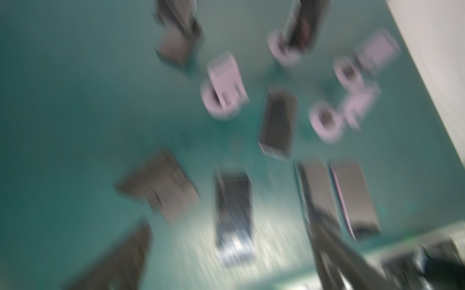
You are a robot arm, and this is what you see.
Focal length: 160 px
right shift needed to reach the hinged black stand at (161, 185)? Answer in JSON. {"value": false}
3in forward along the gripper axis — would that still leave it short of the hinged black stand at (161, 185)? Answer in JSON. {"value": true}
